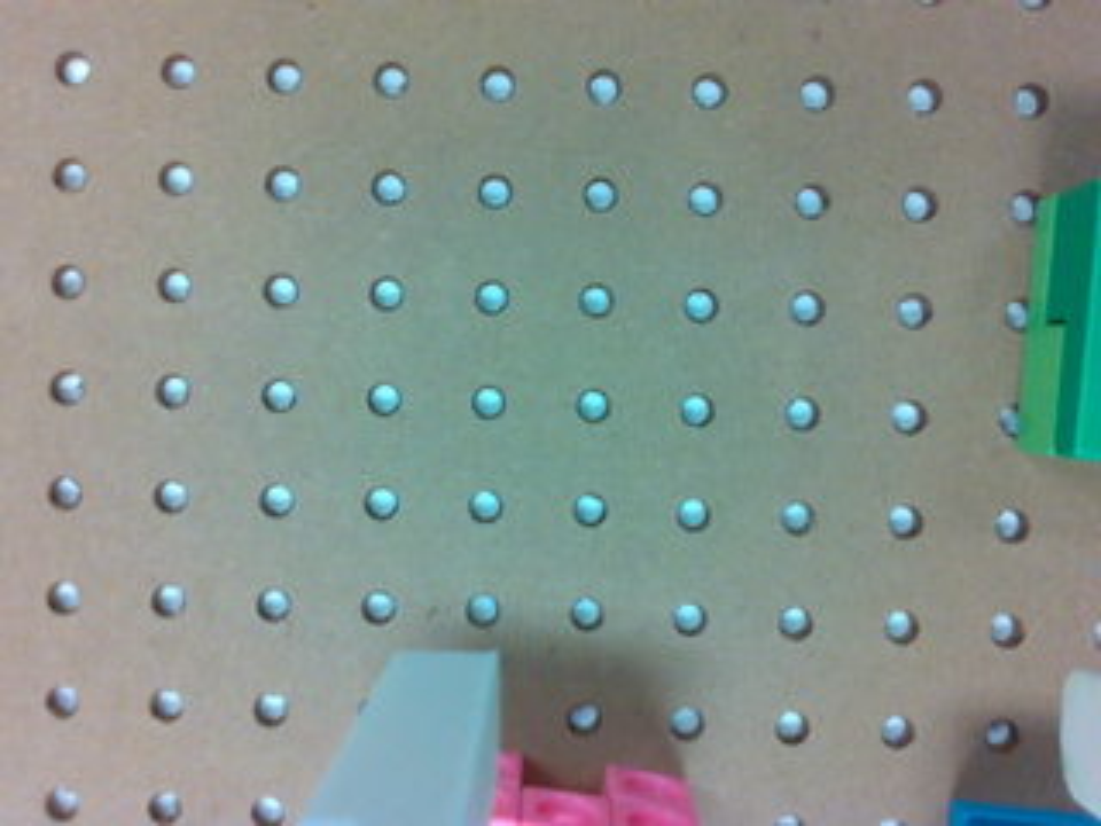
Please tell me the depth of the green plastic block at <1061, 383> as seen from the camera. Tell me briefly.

23.7 centimeters or so.

